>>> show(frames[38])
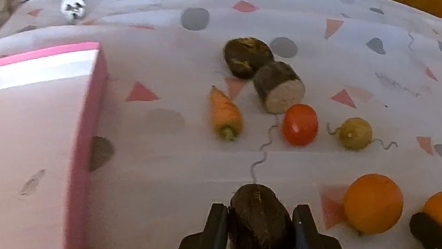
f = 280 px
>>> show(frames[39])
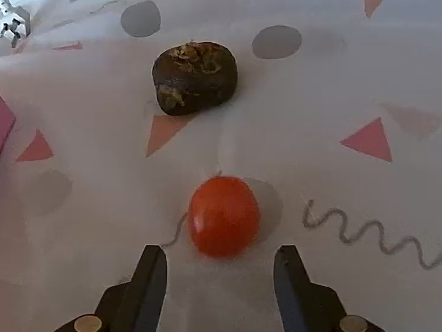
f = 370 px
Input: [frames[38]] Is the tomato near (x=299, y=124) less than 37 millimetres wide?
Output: yes
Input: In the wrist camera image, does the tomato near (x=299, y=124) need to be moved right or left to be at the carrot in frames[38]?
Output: left
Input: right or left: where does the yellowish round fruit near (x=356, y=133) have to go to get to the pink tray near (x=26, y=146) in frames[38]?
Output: left
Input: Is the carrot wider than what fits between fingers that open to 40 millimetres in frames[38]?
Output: no
